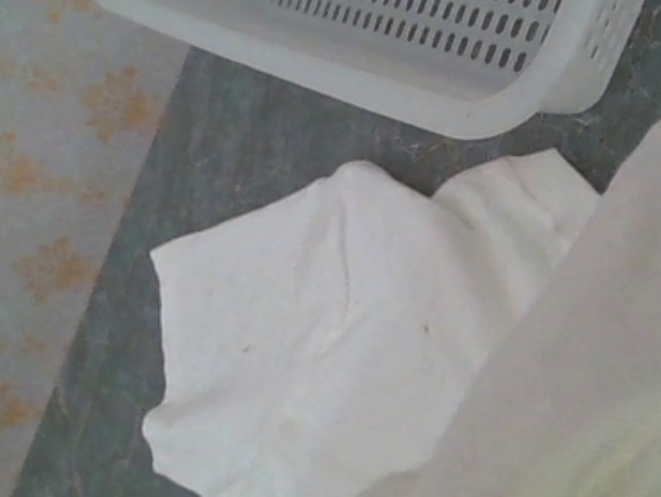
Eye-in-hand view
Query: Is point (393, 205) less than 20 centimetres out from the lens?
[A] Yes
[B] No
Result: B
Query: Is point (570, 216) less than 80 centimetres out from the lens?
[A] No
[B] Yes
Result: B
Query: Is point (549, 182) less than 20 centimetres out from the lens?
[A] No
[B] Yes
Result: A
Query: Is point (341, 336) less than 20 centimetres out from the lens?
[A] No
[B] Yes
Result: A
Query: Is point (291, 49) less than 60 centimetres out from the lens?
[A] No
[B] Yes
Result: B
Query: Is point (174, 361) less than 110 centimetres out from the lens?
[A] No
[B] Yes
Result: B
